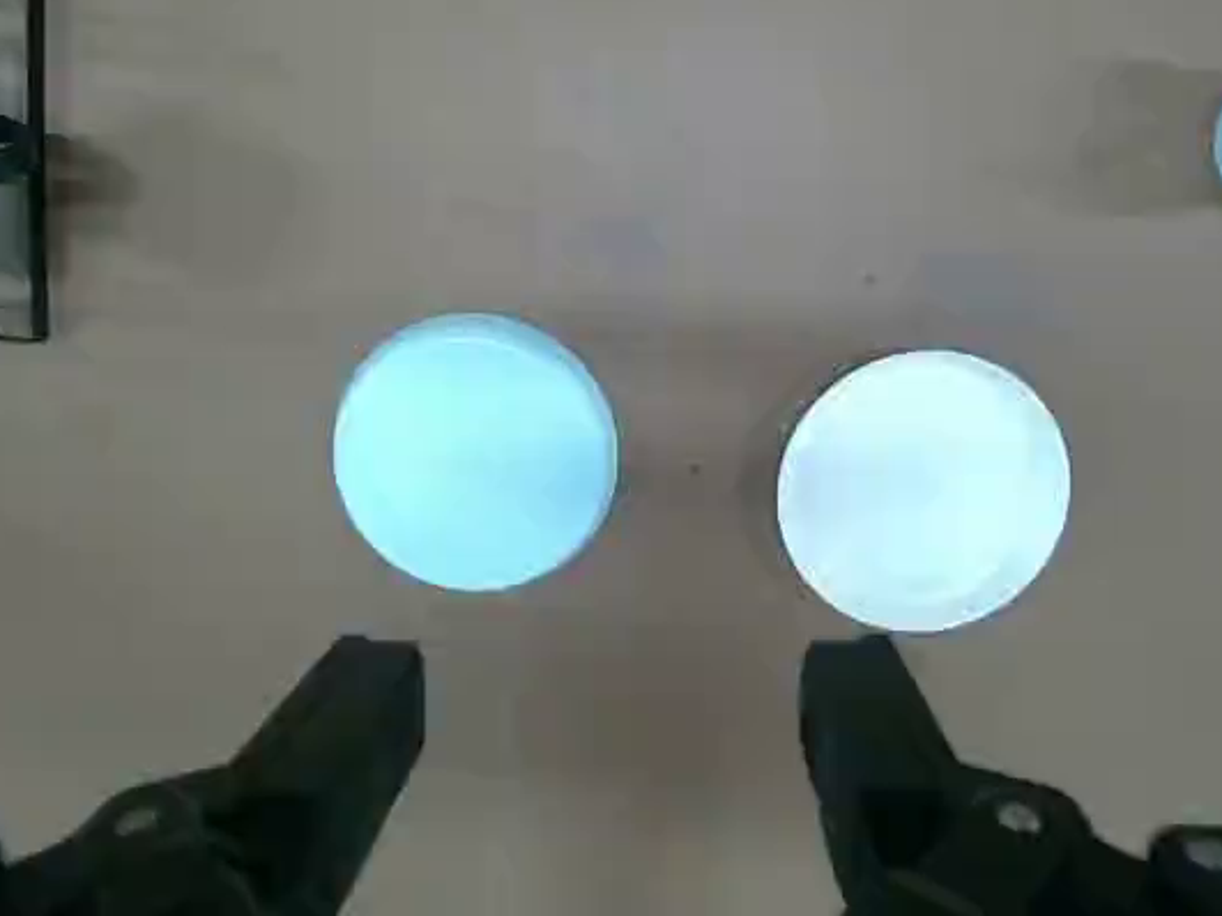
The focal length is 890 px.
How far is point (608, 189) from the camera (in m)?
0.541
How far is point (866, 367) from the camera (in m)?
0.551
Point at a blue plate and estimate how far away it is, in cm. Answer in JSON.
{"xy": [472, 452], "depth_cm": 53.7}
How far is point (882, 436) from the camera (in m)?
0.564
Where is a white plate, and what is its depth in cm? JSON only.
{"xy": [926, 493], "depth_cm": 57.0}
